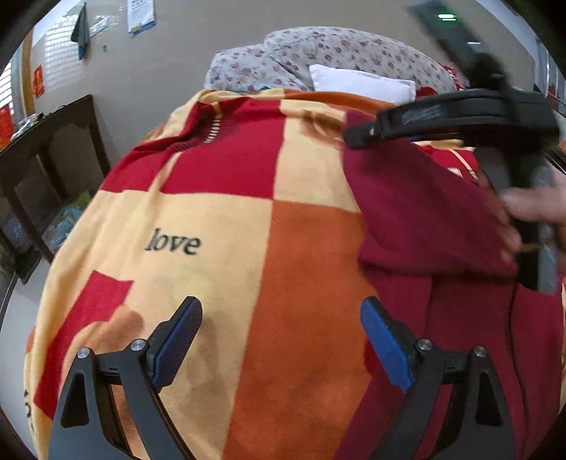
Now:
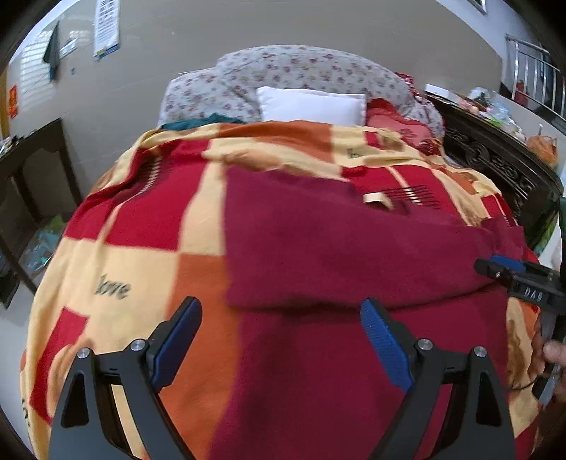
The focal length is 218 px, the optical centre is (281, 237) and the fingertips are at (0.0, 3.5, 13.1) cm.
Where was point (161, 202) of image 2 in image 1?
[237, 150]
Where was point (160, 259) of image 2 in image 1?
[246, 208]
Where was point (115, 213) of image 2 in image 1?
[173, 161]
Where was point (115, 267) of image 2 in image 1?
[177, 218]
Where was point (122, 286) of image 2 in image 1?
[189, 240]
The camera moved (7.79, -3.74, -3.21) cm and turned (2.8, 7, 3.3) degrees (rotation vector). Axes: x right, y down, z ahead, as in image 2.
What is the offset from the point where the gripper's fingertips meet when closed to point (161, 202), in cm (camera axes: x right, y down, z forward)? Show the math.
In image 1: (237, 150)
Lens distortion: too large to triangulate
Estimated depth ≈ 25.2 cm
Right of the camera ≈ -15.8 cm
Down from the camera ≈ -4.6 cm
Offset = (right, down, depth) - fingertips = (-15.8, -4.6, 25.2) - (0.0, 3.5, 13.1) = (-15.8, -8.1, 12.1) cm
Between the fingers? no
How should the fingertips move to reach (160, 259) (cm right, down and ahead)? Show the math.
In image 1: (246, 208)
Lens distortion: too large to triangulate
Estimated depth ≈ 20.6 cm
Right of the camera ≈ -13.0 cm
Down from the camera ≈ 2.4 cm
Offset = (right, down, depth) - fingertips = (-13.0, 2.4, 20.6) - (0.0, 3.5, 13.1) = (-13.0, -1.1, 7.5) cm
Between the fingers? no
